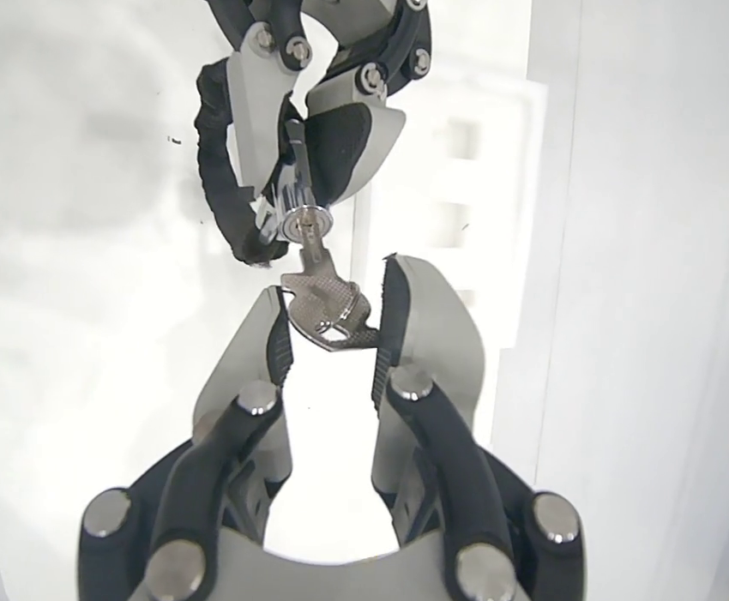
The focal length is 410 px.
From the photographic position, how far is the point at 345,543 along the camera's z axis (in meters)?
0.55

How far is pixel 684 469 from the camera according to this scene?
6.201 feet

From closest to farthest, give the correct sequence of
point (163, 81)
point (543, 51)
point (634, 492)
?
point (163, 81) < point (543, 51) < point (634, 492)

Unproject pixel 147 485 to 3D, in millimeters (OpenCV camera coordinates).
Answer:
(-41, 35, 75)

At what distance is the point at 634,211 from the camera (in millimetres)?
1425

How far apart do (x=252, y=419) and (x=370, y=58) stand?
0.14 m

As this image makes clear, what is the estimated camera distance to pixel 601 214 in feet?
4.51

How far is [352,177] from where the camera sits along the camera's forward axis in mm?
151

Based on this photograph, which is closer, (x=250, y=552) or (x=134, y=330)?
(x=250, y=552)

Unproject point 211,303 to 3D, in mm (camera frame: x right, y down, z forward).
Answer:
(-161, 4, 416)

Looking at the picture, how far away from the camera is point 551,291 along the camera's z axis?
137.4 cm

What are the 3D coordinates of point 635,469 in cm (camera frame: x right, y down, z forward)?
(115.4, 72.5, 175.2)

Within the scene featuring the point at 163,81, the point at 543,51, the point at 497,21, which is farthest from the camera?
the point at 543,51

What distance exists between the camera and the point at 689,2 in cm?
131.7

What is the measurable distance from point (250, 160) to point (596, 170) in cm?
147.6

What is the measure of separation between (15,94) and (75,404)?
0.29 m

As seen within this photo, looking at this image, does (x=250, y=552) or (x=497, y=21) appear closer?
(x=250, y=552)

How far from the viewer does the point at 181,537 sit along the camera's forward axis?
2.38 inches

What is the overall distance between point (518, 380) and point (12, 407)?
1.35m

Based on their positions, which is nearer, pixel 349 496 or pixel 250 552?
pixel 250 552

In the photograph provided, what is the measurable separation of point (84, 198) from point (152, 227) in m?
0.06

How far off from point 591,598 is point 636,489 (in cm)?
57.6

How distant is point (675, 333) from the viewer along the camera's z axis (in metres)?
1.65
